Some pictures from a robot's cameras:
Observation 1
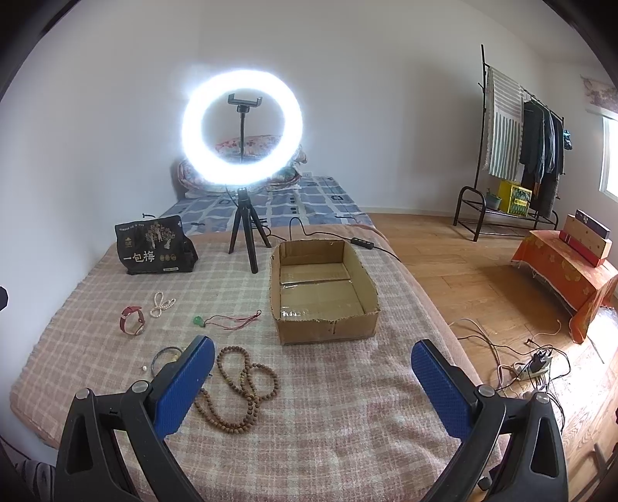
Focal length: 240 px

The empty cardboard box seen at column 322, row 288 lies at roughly 49.8 centimetres from the camera.
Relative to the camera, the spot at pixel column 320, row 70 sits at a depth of 130.2 centimetres.
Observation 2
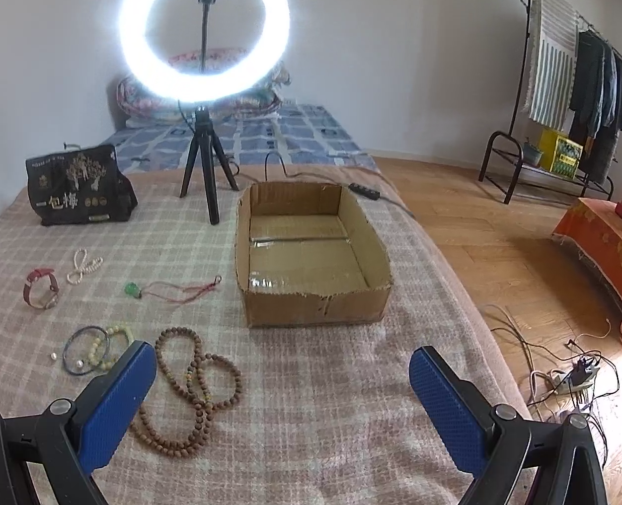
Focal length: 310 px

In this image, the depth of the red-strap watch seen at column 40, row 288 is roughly 32.6 centimetres.
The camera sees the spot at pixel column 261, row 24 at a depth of 130.7 centimetres.
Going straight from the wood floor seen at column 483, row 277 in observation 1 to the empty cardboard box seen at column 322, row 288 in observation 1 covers 115.2 centimetres.
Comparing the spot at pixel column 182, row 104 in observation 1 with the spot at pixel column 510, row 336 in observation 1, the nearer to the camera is the spot at pixel column 510, row 336 in observation 1.
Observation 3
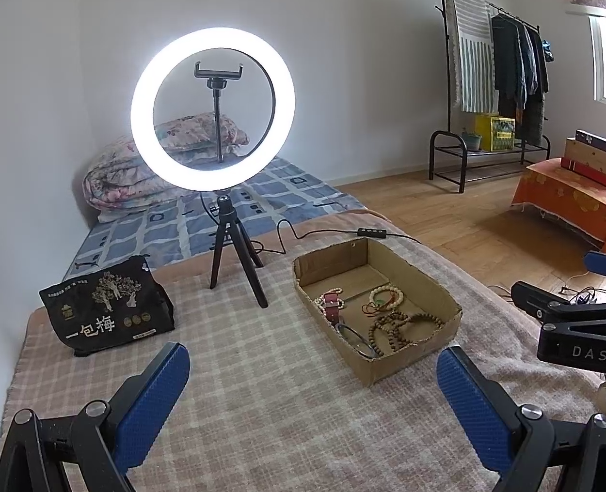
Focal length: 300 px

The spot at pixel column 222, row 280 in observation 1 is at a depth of 52.7 centimetres.
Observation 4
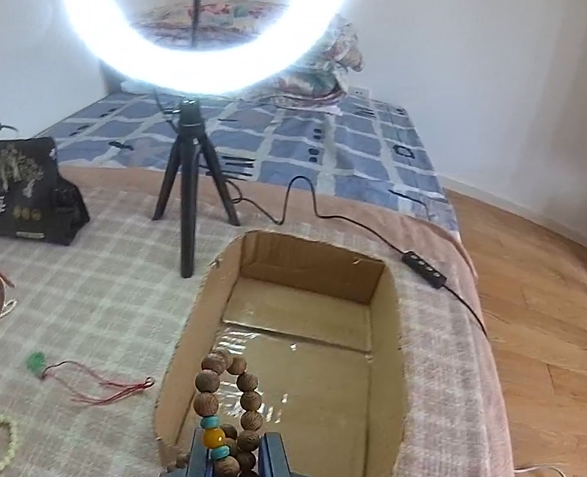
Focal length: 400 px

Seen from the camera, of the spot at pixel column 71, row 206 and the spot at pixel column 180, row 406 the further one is the spot at pixel column 71, row 206.
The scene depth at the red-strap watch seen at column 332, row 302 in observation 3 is 42.3 centimetres.
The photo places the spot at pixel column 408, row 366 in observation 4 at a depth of 39.1 centimetres.
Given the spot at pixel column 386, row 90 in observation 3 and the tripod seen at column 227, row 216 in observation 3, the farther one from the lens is the spot at pixel column 386, row 90 in observation 3.
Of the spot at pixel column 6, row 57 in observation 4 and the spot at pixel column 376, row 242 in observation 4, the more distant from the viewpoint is the spot at pixel column 6, row 57 in observation 4.
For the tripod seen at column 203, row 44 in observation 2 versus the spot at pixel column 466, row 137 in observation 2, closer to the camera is the tripod seen at column 203, row 44 in observation 2.
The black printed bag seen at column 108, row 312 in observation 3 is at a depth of 43.4 centimetres.
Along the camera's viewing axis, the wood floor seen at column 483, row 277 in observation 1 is 111.5 centimetres out.
